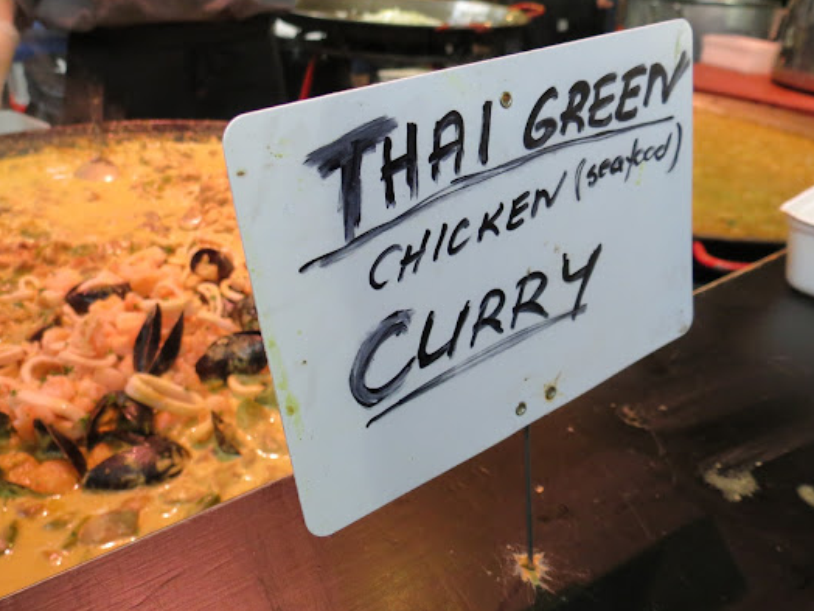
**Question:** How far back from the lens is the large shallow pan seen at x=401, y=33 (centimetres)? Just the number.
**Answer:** 192.8

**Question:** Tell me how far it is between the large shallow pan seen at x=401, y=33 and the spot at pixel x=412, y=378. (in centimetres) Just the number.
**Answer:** 135.7

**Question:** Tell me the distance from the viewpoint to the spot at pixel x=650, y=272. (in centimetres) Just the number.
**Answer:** 82.4

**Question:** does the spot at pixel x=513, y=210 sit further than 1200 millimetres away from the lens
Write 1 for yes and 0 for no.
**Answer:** 0

